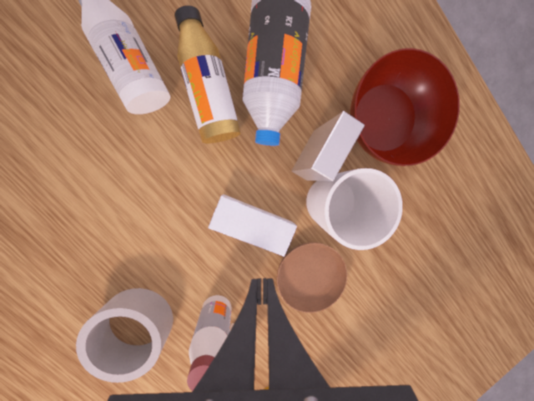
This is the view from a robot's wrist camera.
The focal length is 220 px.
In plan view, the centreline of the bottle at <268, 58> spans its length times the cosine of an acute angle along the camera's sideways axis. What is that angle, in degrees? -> 84°
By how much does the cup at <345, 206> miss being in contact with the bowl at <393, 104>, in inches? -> 1 inch
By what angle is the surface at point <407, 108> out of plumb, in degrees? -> 90°
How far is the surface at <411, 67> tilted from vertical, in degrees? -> 27°
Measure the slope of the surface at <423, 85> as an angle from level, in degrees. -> 56°
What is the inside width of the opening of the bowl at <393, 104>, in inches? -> 5 inches
